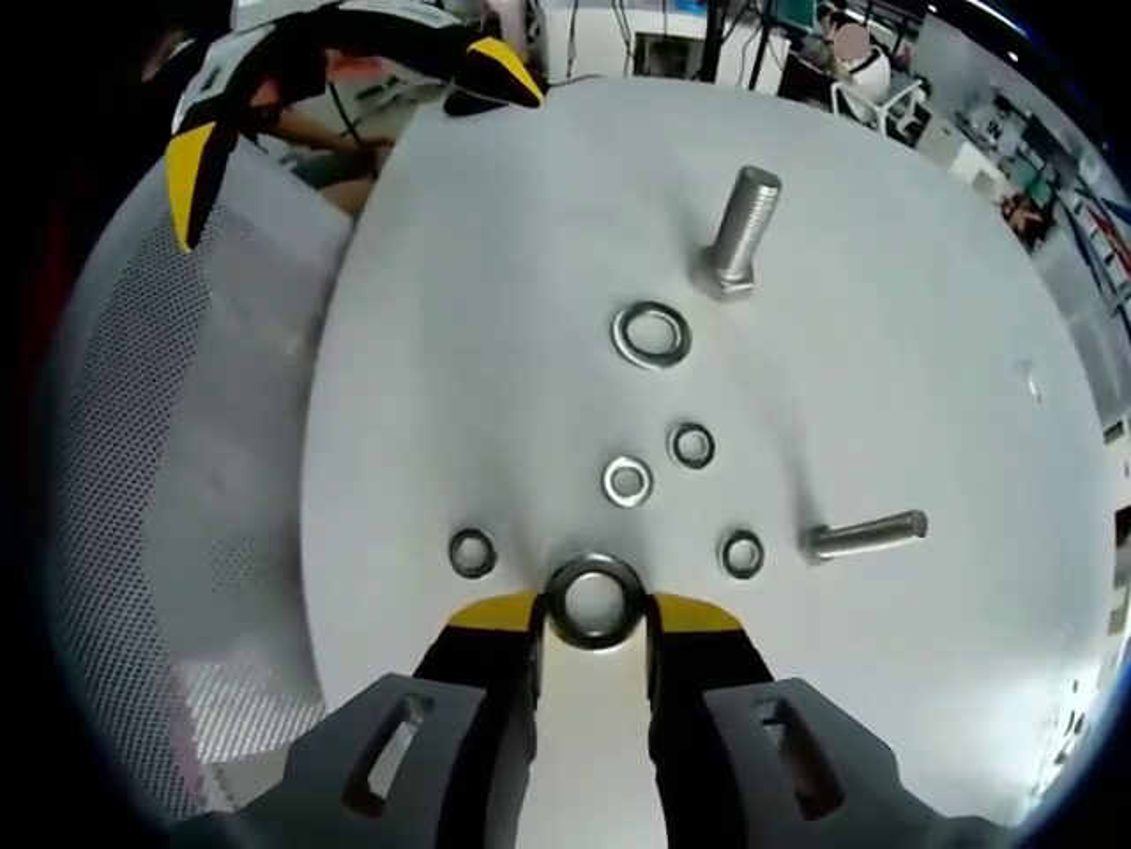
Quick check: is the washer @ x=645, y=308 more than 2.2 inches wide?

No.

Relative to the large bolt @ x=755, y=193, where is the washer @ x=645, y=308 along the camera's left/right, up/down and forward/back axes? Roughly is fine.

Left: 1 inch; down: 1 inch; forward: 2 inches.

